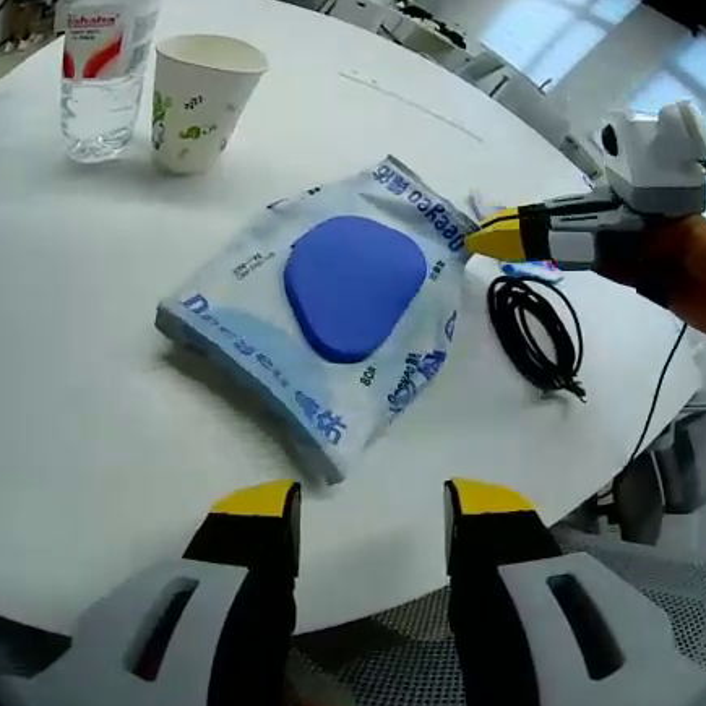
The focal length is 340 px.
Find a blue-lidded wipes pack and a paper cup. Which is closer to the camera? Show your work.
Blue-lidded wipes pack: at (231, 312), depth ≈ 14.2 cm
Paper cup: at (206, 77), depth ≈ 11.9 cm
Comparison: 11.9 < 14.2
Answer: paper cup
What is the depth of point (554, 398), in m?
0.258
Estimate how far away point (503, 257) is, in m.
0.219
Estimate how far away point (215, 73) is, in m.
0.119
